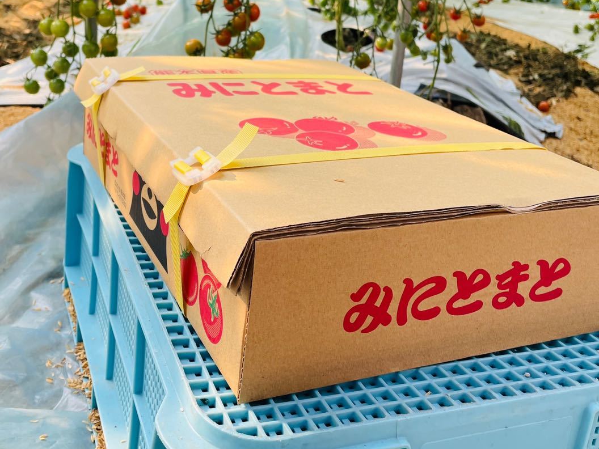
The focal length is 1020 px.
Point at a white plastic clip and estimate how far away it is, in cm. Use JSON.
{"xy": [193, 170], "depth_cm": 67.3}
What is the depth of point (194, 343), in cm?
69.0
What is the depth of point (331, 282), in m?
0.619
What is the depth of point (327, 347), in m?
0.634
